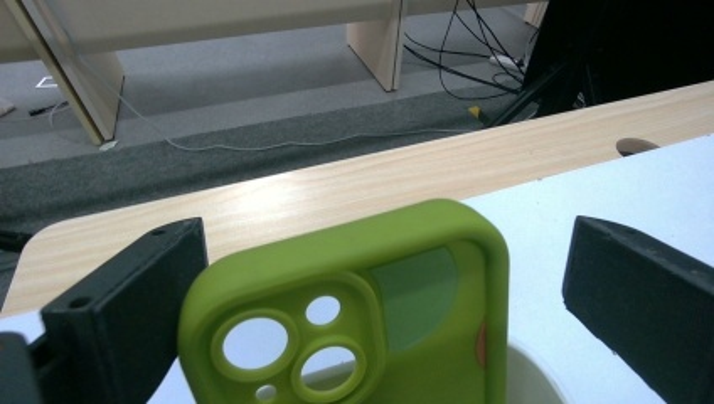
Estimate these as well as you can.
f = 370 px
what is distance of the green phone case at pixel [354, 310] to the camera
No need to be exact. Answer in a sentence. Relative to the camera, the green phone case at pixel [354, 310] sits at a depth of 8 cm.
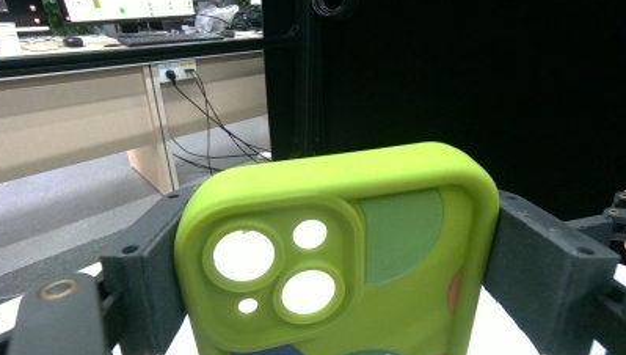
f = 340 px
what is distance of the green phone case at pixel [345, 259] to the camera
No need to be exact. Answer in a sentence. Relative to the camera, the green phone case at pixel [345, 259] sits at a depth of 8 cm.
